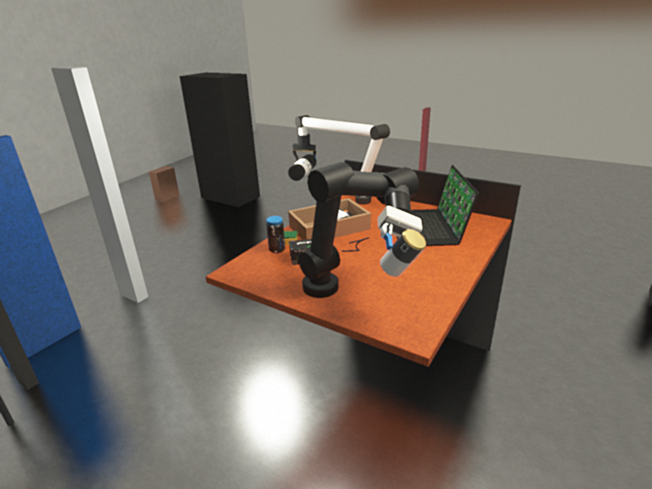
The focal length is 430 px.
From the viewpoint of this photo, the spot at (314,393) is 2.0 m away.
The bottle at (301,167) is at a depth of 2.3 m.
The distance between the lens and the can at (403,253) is 1.1 m.
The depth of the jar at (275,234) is 1.6 m.
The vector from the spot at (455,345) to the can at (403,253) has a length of 1.4 m.
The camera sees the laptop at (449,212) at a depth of 1.8 m.
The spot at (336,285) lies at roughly 1.4 m from the camera.
